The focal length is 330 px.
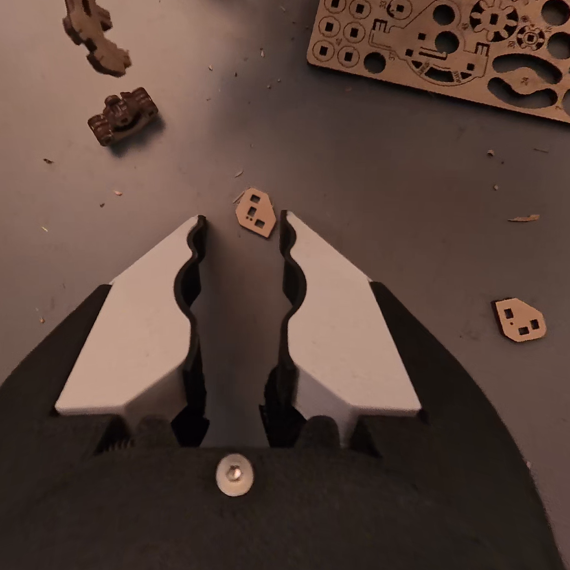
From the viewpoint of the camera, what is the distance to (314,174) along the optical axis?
15.4 cm

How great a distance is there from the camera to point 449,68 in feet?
0.503

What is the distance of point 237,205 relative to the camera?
15.2cm

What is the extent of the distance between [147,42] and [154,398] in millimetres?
168

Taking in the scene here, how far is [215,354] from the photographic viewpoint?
154 millimetres

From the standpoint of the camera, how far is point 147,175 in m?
0.146

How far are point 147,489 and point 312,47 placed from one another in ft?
0.575

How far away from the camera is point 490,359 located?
0.546ft

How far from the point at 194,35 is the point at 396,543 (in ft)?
0.635

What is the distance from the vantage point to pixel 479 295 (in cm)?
16.5

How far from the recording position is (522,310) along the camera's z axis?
0.164 metres

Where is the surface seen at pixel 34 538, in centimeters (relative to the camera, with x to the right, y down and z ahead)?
(-3.4, 3.4, 4.5)

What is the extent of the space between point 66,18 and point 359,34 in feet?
0.435

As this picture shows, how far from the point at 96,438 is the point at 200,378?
85 mm

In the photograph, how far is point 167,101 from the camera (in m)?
0.145

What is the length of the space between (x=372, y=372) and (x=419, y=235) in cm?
10.5

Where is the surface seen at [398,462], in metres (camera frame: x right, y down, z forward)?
(0.018, 0.029, 0.062)

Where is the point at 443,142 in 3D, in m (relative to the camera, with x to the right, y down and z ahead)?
(0.074, -0.070, 0.159)
